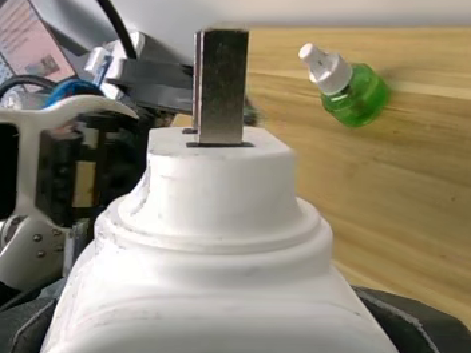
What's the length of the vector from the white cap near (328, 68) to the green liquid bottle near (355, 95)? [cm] Approximately 3.2 cm.
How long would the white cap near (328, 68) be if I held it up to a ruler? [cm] Approximately 4.6 cm.
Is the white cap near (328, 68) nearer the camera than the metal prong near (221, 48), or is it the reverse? The metal prong.
